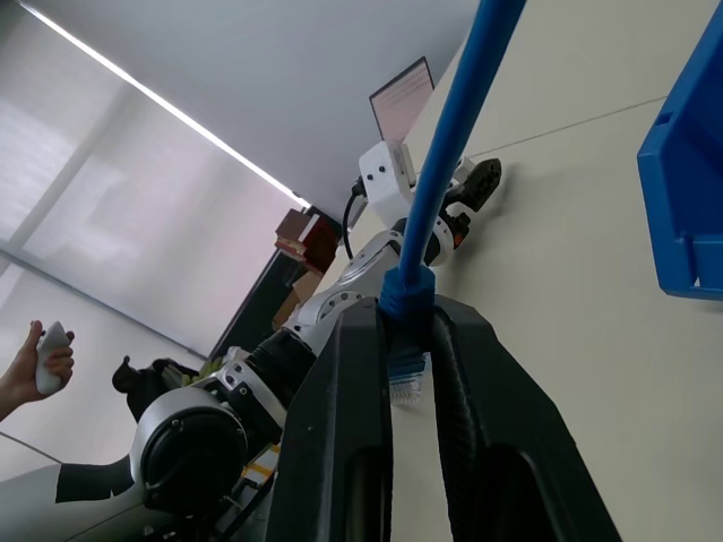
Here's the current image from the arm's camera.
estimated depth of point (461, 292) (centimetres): 39
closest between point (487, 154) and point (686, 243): point (686, 243)
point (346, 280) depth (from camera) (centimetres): 35
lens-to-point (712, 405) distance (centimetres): 19
